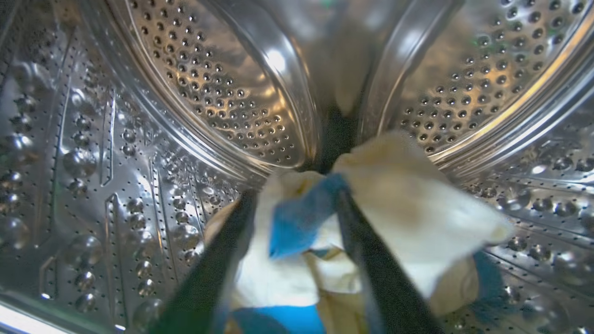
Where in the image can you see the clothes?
[408, 209]

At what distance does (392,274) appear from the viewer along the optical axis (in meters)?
0.056
